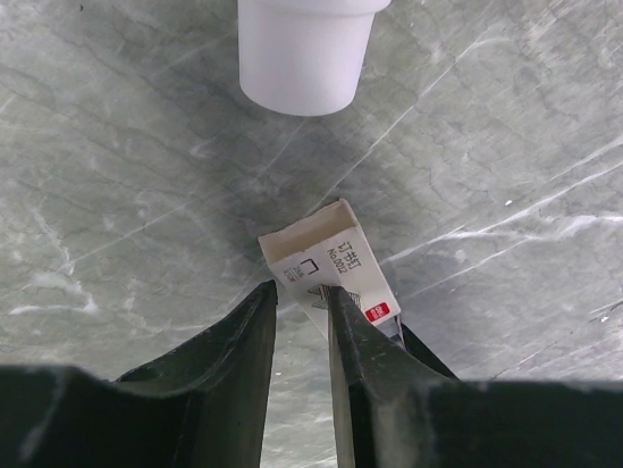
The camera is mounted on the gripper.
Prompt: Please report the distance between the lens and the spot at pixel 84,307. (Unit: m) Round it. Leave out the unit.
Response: 0.15

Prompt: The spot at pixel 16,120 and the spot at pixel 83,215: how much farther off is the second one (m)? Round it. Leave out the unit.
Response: 0.02

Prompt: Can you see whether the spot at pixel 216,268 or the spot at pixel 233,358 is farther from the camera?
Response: spot at pixel 216,268

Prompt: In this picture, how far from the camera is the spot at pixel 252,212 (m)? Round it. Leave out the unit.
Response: 0.14

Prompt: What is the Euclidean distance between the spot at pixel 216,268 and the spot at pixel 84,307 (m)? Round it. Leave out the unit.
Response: 0.04

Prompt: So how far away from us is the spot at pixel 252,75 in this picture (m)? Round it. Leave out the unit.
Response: 0.09

